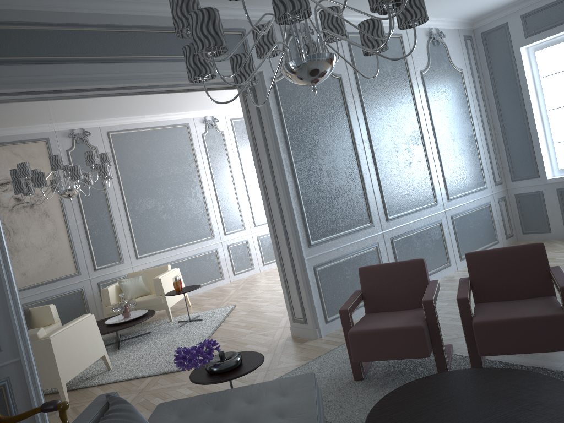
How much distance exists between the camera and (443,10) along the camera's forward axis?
17.1ft

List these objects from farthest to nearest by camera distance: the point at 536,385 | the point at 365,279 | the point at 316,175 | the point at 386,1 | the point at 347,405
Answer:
the point at 316,175
the point at 365,279
the point at 347,405
the point at 536,385
the point at 386,1

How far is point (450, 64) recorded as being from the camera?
18.4 feet

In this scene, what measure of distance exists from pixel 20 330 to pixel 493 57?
564 centimetres

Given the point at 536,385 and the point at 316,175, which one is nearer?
the point at 536,385

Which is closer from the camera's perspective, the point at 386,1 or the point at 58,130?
the point at 386,1

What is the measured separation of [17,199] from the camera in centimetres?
607

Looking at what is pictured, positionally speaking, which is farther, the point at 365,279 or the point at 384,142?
the point at 384,142

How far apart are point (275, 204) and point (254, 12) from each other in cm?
158

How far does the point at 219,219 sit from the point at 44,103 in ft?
10.4

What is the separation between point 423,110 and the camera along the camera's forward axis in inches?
205

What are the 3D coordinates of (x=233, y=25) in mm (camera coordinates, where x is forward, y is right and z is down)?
(3857, -381, -1401)

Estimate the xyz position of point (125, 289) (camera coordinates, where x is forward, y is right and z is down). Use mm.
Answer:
(6133, -1961, 1093)

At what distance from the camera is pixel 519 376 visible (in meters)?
2.14

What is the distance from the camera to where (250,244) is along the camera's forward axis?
8032mm

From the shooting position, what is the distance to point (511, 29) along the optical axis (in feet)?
18.5

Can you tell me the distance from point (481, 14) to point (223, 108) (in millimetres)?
3993

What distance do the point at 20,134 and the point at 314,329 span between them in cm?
458

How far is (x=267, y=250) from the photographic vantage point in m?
8.22

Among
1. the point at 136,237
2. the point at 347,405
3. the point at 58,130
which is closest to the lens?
the point at 347,405

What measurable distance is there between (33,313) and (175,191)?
2.59 m

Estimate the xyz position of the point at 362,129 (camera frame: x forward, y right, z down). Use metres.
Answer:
(4.61, 0.76, -0.70)

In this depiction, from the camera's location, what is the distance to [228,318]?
5422mm
